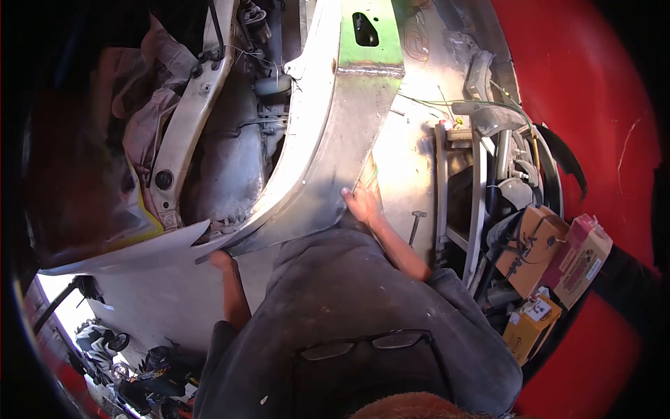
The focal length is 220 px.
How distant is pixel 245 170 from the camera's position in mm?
528

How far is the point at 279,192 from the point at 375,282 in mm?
319

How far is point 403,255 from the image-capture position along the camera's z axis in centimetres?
51.8

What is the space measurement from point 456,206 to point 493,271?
669mm

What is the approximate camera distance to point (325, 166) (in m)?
0.56

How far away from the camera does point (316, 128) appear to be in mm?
509

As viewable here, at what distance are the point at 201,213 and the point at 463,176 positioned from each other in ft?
6.00

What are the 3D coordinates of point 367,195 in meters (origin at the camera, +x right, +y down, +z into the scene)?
(0.079, -0.064, 0.621)

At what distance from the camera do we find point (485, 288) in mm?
1090

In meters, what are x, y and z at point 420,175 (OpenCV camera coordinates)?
(0.598, -0.320, 1.505)

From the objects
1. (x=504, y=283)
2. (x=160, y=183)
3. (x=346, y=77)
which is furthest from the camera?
(x=504, y=283)

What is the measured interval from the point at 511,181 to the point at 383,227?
79.5 centimetres

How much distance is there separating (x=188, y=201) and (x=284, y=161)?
0.899 feet

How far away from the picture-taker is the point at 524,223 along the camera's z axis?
0.78 m

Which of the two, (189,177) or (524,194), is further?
(524,194)

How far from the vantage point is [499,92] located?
4.059 feet

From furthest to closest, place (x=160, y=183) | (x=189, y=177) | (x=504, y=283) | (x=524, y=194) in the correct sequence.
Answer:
(x=504, y=283)
(x=524, y=194)
(x=189, y=177)
(x=160, y=183)

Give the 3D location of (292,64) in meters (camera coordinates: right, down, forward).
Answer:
(-0.109, -0.353, 0.393)

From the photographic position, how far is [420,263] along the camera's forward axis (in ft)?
1.62

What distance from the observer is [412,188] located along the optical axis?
5.079ft

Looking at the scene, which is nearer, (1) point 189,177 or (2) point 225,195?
(1) point 189,177

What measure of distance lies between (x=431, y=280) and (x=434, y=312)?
15.6 centimetres
